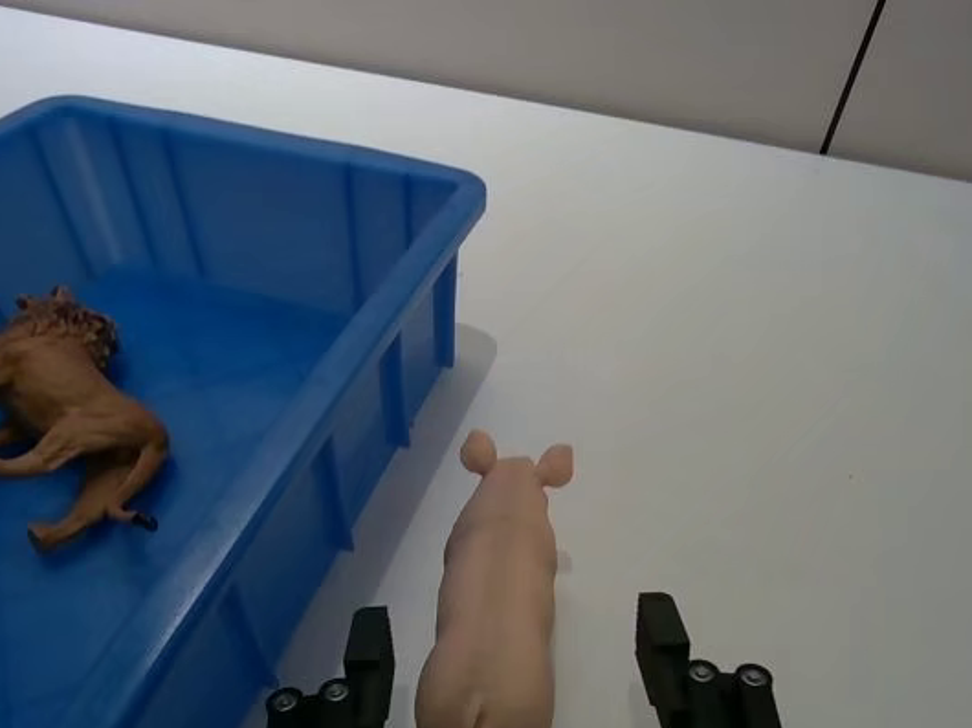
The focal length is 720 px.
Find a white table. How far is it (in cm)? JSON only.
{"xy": [793, 365], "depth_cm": 31.0}
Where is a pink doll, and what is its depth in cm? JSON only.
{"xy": [494, 624], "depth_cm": 15.6}
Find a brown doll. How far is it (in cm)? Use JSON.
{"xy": [48, 413], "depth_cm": 22.9}
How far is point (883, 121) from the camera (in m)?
0.43
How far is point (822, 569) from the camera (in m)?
0.24
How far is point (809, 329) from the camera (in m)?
0.33
